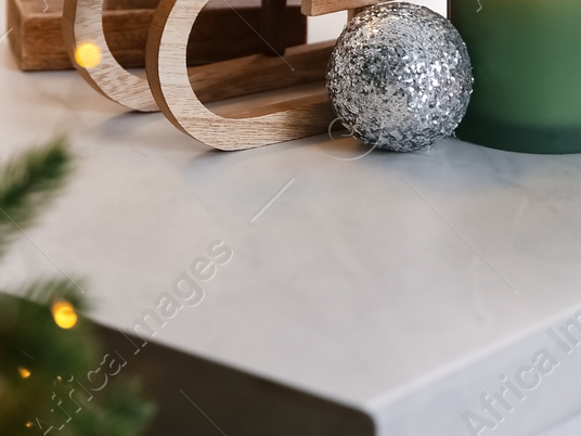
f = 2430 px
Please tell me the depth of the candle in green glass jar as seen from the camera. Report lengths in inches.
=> 34.7 inches
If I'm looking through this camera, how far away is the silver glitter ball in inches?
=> 34.7 inches
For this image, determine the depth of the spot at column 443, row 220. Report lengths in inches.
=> 33.6 inches
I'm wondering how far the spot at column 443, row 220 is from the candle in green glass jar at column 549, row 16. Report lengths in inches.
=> 3.4 inches
